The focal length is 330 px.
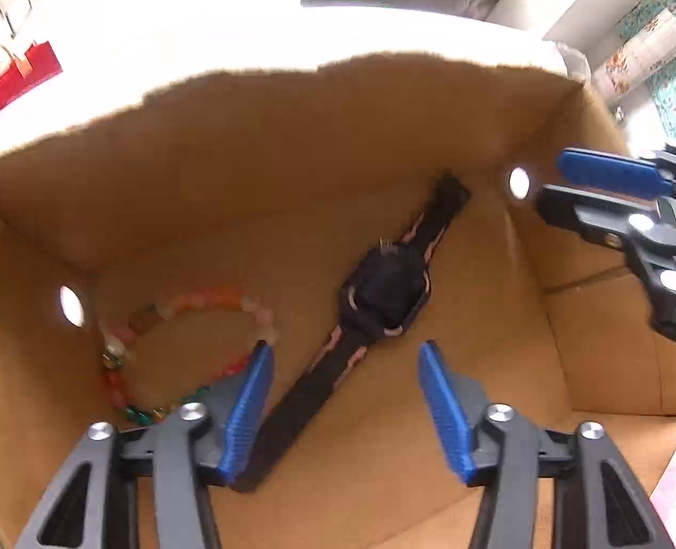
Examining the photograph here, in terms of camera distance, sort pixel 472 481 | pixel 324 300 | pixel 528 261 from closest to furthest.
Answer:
pixel 472 481 → pixel 324 300 → pixel 528 261

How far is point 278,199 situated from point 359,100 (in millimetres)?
67

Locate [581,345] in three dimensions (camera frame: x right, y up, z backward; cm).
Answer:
(17.1, -5.1, -18.1)

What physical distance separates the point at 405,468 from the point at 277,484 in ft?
0.241

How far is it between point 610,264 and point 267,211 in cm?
19.9

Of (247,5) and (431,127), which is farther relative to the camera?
(247,5)

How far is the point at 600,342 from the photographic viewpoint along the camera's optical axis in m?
0.165

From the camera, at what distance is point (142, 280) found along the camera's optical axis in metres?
0.145

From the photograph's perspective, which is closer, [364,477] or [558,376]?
[364,477]

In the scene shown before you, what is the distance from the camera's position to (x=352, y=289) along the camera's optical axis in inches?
6.46

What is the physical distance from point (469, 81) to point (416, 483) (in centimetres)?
21.0

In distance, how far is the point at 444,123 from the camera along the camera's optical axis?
0.132 meters

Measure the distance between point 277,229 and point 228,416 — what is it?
4.22 inches

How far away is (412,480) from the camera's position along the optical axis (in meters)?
0.164

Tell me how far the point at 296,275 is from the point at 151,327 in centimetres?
7.9

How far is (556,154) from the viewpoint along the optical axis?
154 millimetres

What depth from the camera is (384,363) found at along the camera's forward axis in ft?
0.560

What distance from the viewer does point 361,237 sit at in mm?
176

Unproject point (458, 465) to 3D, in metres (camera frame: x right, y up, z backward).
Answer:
(0.028, -0.045, -0.065)

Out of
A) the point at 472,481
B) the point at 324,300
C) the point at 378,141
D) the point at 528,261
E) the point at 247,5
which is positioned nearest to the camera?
the point at 472,481

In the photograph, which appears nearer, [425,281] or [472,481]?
[472,481]

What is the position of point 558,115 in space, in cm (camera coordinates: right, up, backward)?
(12.5, 9.1, -14.0)

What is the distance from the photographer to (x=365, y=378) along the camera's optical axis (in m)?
0.167
